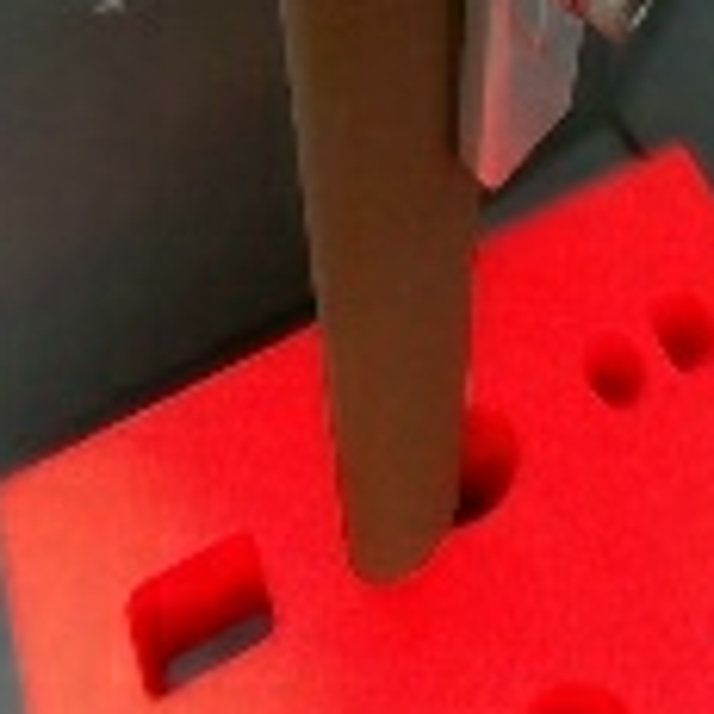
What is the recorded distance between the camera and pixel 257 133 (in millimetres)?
304

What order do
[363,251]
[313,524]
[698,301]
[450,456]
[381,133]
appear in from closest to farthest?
[381,133], [363,251], [450,456], [313,524], [698,301]

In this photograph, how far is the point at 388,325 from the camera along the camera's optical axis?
0.168m

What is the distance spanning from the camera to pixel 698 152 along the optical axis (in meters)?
0.357

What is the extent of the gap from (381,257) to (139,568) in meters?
0.138

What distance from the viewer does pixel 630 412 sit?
0.918 ft

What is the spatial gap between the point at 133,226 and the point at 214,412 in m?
0.053

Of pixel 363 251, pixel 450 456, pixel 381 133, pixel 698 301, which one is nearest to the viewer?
pixel 381 133

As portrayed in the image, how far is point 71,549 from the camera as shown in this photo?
0.267 metres

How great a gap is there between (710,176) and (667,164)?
0.166 feet

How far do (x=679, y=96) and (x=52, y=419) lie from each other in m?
0.243

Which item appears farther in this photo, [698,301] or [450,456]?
[698,301]

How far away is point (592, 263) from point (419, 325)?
0.144m

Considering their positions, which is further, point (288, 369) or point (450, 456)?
point (288, 369)

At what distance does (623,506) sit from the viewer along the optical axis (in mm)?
269

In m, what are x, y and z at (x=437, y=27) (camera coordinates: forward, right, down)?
(0.121, 0.010, -0.032)

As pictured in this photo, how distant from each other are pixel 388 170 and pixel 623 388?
0.176 metres

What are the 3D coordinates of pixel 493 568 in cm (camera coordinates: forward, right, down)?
(26.3, 3.7, 4.2)

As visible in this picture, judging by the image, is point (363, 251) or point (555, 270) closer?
point (363, 251)

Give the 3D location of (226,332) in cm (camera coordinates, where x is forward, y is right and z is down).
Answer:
(33.4, -4.4, -0.7)

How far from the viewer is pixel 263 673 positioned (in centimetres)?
25.4

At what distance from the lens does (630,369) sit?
29.1 centimetres

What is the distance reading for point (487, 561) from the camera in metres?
0.264
